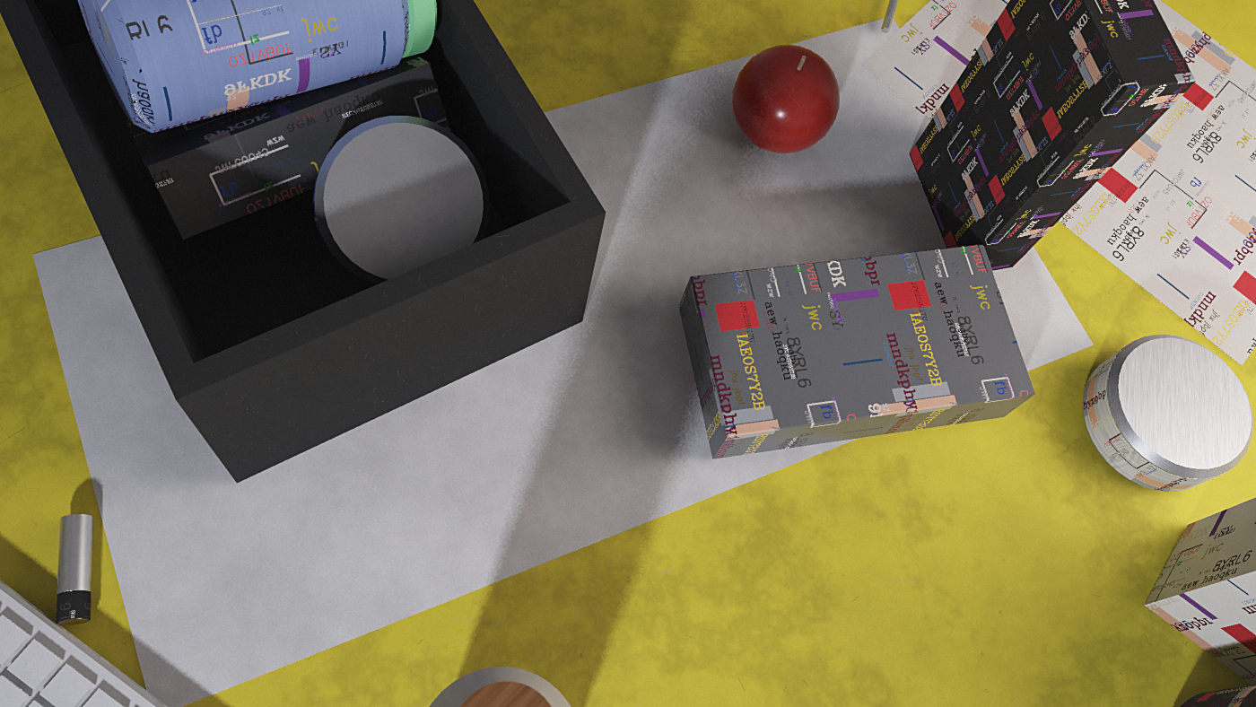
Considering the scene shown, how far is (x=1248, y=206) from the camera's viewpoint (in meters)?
0.692

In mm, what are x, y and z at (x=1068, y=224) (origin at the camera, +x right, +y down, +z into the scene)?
(275, -80, 668)

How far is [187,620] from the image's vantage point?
0.511m

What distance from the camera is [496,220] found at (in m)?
0.614

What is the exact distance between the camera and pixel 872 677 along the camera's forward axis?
21.37 inches

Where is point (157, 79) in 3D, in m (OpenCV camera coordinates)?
(-0.203, -0.118, 0.461)

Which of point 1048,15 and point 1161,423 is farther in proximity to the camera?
point 1161,423

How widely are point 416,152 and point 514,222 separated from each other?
82mm

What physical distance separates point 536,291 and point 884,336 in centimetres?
19.1

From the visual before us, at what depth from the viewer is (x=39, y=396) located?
544mm

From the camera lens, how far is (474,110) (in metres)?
0.566

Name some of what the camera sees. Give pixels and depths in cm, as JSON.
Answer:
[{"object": "box", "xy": [1044, 117], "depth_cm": 53.5}]

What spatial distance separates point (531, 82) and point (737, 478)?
0.901 feet

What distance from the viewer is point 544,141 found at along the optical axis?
500 millimetres

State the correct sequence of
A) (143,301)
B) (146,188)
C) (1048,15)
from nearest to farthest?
(143,301) → (1048,15) → (146,188)

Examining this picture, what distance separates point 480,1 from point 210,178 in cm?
23.6

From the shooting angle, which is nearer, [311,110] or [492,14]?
[311,110]

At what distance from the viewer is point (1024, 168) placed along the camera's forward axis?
1.834 feet
